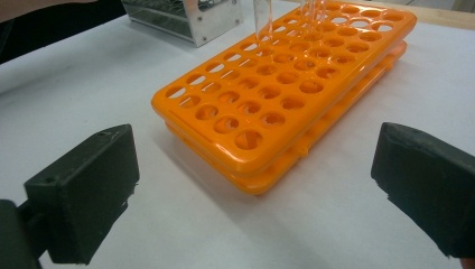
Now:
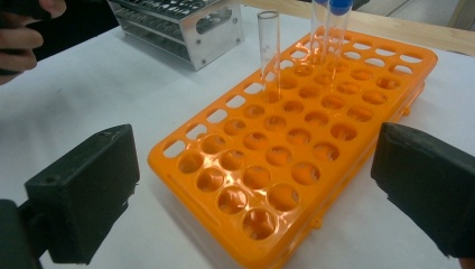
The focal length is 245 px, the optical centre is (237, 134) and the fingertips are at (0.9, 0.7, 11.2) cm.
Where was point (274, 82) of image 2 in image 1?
[268, 41]
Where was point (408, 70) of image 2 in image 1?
[389, 27]
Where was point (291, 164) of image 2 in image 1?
[280, 97]
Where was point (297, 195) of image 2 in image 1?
[284, 118]
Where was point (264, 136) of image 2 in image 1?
[257, 79]
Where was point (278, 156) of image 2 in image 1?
[268, 92]
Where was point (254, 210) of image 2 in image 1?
[246, 131]
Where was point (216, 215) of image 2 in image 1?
[211, 135]
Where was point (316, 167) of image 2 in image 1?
[302, 98]
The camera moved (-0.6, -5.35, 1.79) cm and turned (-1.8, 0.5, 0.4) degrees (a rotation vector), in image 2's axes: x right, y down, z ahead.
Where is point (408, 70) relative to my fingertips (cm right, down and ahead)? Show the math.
In image 1: (389, 27)
Lens distortion: small
Without the rotation = (389, 27) rotated by (1.8, -0.5, -0.4) degrees = (387, 17)
Shift in y = 17 - 70 = -53 px
Pixels from centre = 17 - 134 = -117 px
Depth = (focal length * move down - pixels from centre * move ahead) / shift = (245 * (-5.35) - (-117) * 1.79) / (-53) = (-1310.75 - (-209.43)) / (-53) = -1101.32 / (-53) = 20.8 cm
Right of the camera: about 14.7 cm
Down from the camera: about -5.5 cm
Offset = (right, down, depth) - fingertips = (14.7, -5.5, 20.8) - (0.9, 0.7, 11.2) = (13.8, -6.2, 9.6) cm
Between the fingers? no
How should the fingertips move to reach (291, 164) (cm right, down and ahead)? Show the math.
In image 1: (280, 97)
Lens distortion: small
Without the rotation = (280, 97) rotated by (1.8, -0.5, -0.4) degrees = (278, 89)
Shift in y = 89 - 164 = -75 px
Pixels from centre = 89 - 134 = -45 px
Depth = (focal length * move down - pixels from centre * move ahead) / shift = (245 * (-5.35) - (-45) * 1.79) / (-75) = (-1310.75 - (-80.55)) / (-75) = -1230.2 / (-75) = 16.4 cm
Right of the camera = (x - centre x) * depth / focal length = (291 - 237) * 16.4 / 245 = 3.6 cm
Down from the camera = (y - centre y) * depth / focal length = (164 - 134) * 16.4 / 245 = 2.0 cm
Offset = (right, down, depth) - fingertips = (3.6, 2.0, 16.4) - (0.9, 0.7, 11.2) = (2.7, 1.3, 5.2) cm
Between the fingers? no
